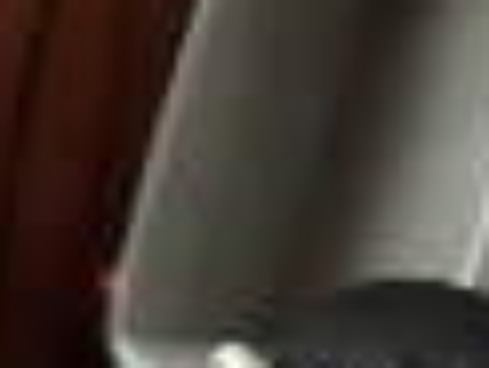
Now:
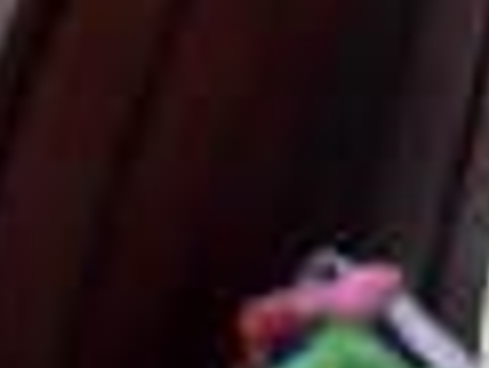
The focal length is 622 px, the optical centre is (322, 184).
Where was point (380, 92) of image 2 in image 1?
hidden
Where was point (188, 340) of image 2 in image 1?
[92, 328]
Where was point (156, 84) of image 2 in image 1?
[27, 121]
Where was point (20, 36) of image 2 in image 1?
out of view
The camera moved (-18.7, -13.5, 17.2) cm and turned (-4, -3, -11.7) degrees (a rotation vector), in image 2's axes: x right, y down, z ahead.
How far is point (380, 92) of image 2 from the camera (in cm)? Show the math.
Same point in image 1: hidden, so can't triangulate
Depth by eye: about 97.5 cm
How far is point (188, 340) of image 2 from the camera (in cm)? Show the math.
Same point in image 1: (92, 328)
Lens distortion: too large to triangulate
Depth by eye: about 90.7 cm
